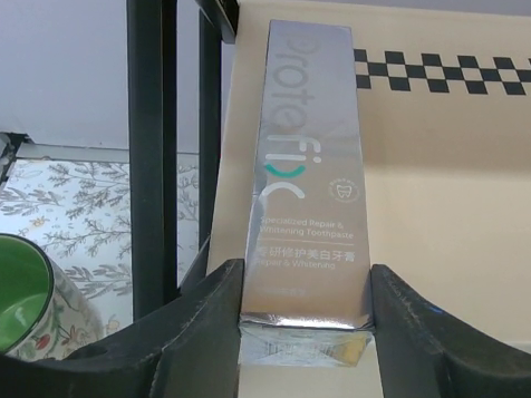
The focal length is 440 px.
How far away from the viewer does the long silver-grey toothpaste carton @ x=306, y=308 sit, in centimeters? ~13.5 centimeters
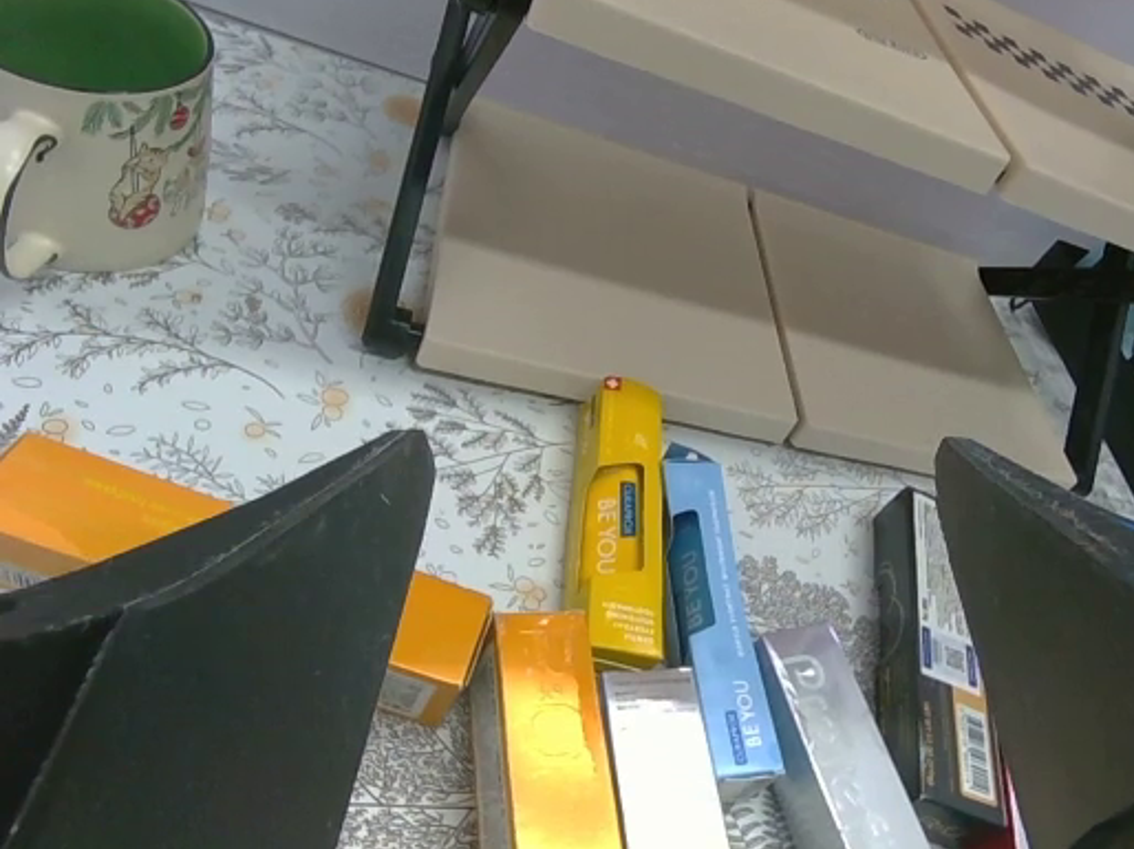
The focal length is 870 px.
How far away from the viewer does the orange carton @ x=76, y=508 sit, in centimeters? ~30.8 centimeters
